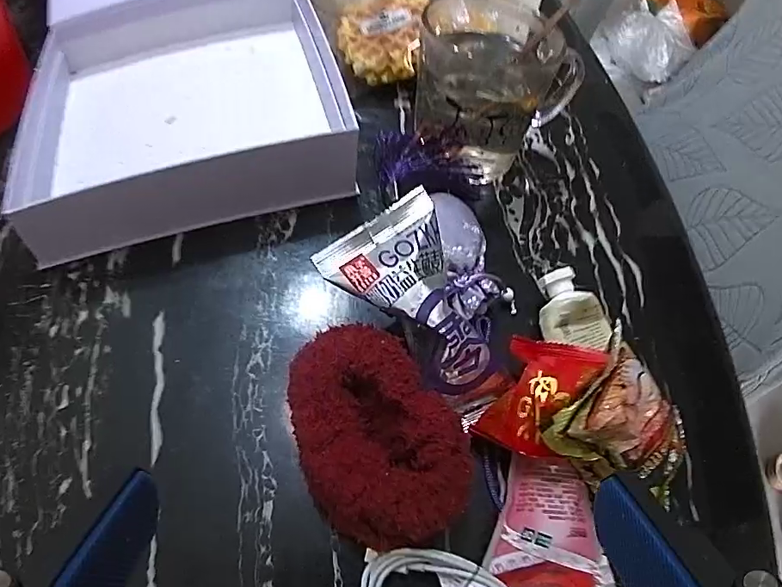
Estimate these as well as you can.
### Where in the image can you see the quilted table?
Not visible

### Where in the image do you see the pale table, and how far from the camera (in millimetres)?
Pale table not visible

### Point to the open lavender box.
(x=193, y=121)

